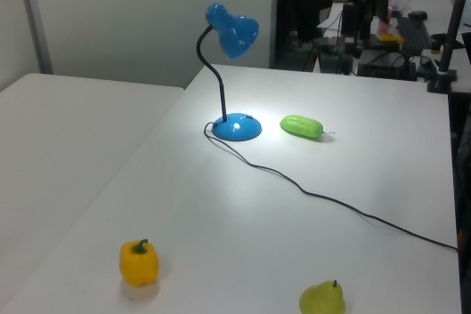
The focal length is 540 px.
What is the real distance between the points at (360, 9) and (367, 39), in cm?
11.5
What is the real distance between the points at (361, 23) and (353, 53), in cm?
6.0
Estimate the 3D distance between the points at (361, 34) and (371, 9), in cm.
6.6
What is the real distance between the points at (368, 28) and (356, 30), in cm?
9.9
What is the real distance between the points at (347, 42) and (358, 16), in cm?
5.3
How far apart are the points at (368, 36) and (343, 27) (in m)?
0.129
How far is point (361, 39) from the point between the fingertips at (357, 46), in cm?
4.4
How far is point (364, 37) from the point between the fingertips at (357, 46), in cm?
4.4
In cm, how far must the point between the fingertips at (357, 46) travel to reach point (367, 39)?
4.4
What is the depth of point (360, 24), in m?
1.086
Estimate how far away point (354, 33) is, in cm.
107.2
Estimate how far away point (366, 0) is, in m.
1.099
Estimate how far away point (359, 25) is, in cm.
108.8
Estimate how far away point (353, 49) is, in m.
1.111
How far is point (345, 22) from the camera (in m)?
1.069
